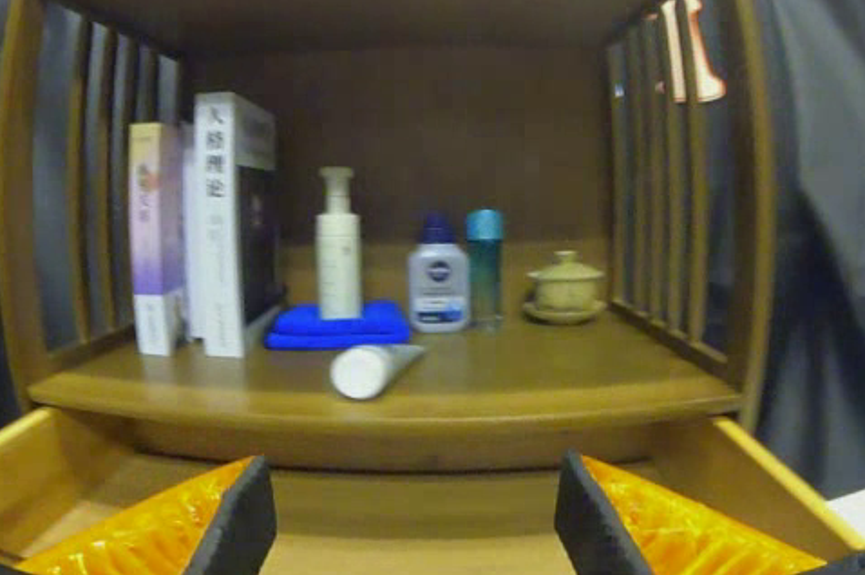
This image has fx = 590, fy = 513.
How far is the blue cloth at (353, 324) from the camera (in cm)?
56.0
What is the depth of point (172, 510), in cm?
11.0
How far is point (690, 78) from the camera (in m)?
0.450
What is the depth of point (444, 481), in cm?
47.0
